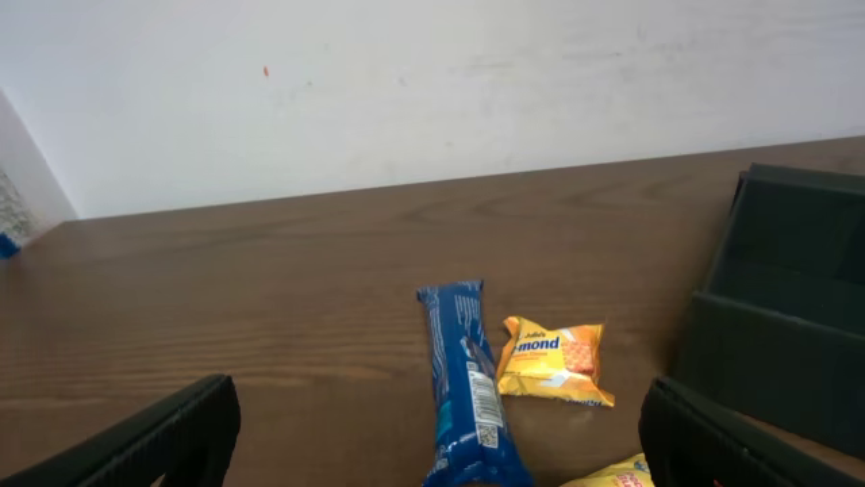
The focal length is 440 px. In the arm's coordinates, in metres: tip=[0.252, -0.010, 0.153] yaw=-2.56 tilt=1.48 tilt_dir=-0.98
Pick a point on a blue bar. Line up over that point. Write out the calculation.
Blue bar: at (464, 386)
Going straight down, the gripper lands: below the picture
Gap right in the picture: about 0.005 m
Gap up in the picture: about 0.110 m
Picture right, in the arm's axes = (cos(yaw), sin(yaw)) = (cos(-2.56), sin(-2.56)) = (-0.836, -0.549)
Picture up, in the arm's axes = (-sin(yaw), cos(yaw)) = (0.549, -0.836)
Move = gap right * picture right + gap up * picture up = 0.005 * (-0.836, -0.549) + 0.110 * (0.549, -0.836) = (0.056, -0.095) m
New position = tip + move = (0.252, -0.010) + (0.056, -0.095) = (0.308, -0.105) m
Length of the move = sqrt(0.056^2 + (-0.095)^2) = 0.110 m
Lined up before moving (within 0.02 m)? 0.110 >= 0.02, so no
